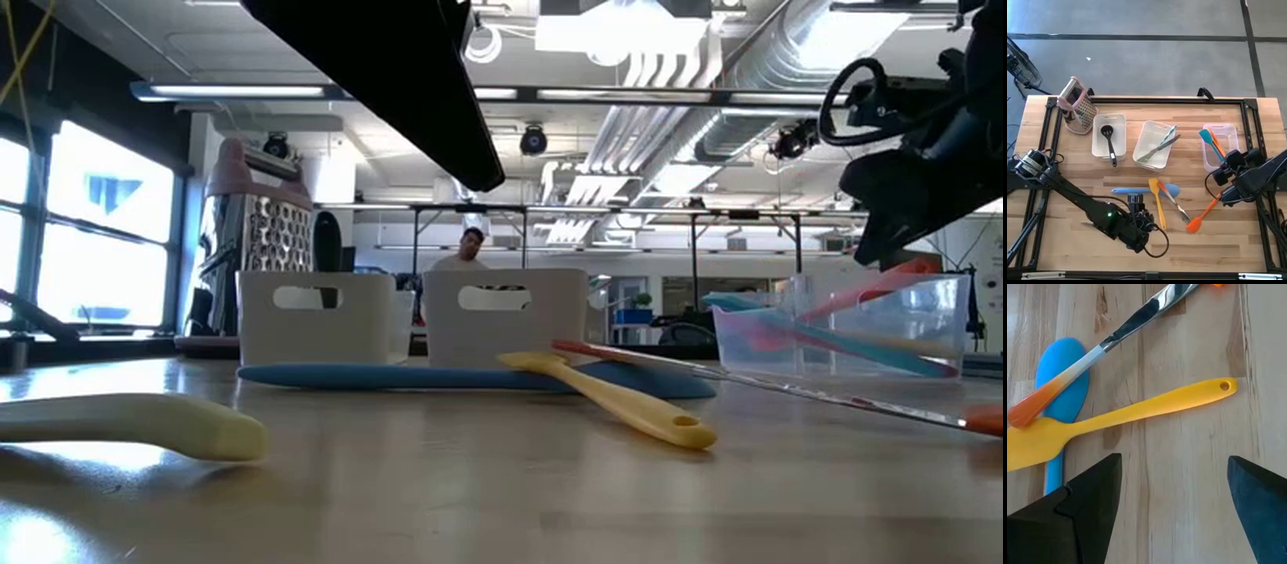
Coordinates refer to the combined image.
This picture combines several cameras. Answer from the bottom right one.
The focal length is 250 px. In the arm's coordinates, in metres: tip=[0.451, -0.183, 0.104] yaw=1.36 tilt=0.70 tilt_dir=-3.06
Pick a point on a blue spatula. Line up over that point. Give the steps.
Blue spatula: pixel (1060, 412)
Spot straight below the gripper: (1192, 486)
Offset right in the picture ≈ -0.109 m
Offset up in the picture ≈ 0.063 m
Picture right, in the arm's axes = (cos(yaw), sin(yaw)) = (cos(1.36), sin(1.36)) = (0.209, 0.978)
Picture up, in the arm's axes = (-sin(yaw), cos(yaw)) = (-0.978, 0.209)
Move = offset right * picture right + offset up * picture up = -0.109 * (0.209, 0.978) + 0.063 * (-0.978, 0.209) = (-0.084, -0.093) m
New position = tip + move = (0.451, -0.183) + (-0.084, -0.093) = (0.367, -0.276) m
Length of the move = sqrt((-0.084)^2 + (-0.093)^2) = 0.125 m
Already lined up (within 0.02 m)? 0.125 >= 0.02, so no
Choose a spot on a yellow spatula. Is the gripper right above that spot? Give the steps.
Yellow spatula: pixel (1119, 418)
Spot straight below the gripper: (1192, 486)
Offset right in the picture ≈ -0.054 m
Offset up in the picture ≈ 0.054 m
Picture right, in the arm's axes = (cos(yaw), sin(yaw)) = (cos(1.36), sin(1.36)) = (0.209, 0.978)
Picture up, in the arm's axes = (-sin(yaw), cos(yaw)) = (-0.978, 0.209)
Move = offset right * picture right + offset up * picture up = -0.054 * (0.209, 0.978) + 0.054 * (-0.978, 0.209) = (-0.064, -0.042) m
New position = tip + move = (0.451, -0.183) + (-0.064, -0.042) = (0.387, -0.225) m
Length of the move = sqrt((-0.064)^2 + (-0.042)^2) = 0.077 m
Lined up (within 0.02 m)? 0.077 >= 0.02, so no
